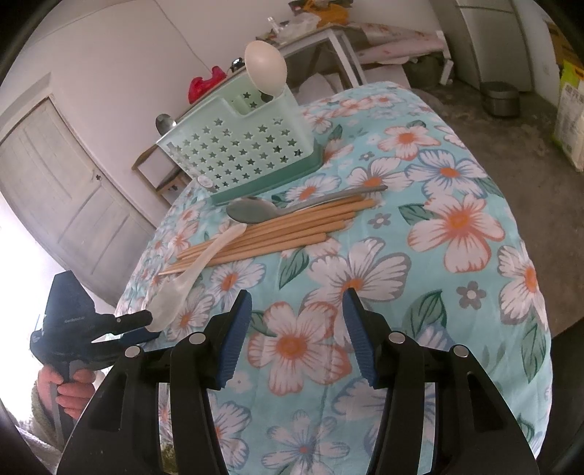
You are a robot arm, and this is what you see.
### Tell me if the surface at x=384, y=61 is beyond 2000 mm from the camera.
no

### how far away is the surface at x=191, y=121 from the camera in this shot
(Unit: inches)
8.2 in

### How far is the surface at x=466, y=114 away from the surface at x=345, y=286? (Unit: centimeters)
152.7 cm

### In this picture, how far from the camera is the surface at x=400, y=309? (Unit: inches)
4.4 in

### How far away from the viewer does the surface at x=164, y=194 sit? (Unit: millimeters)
1559 mm

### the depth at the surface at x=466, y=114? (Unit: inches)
36.9 in

